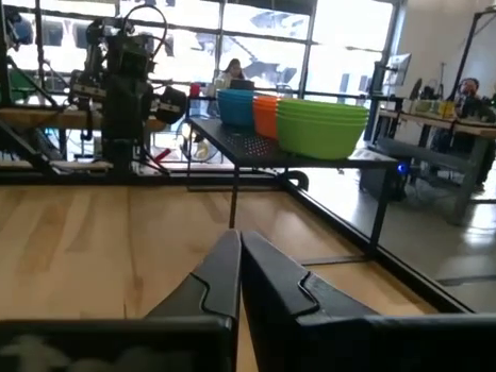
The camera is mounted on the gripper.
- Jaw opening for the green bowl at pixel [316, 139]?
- approx. 5 centimeters
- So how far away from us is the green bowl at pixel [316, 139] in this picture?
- approx. 42 centimeters
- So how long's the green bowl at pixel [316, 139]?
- approx. 10 centimeters
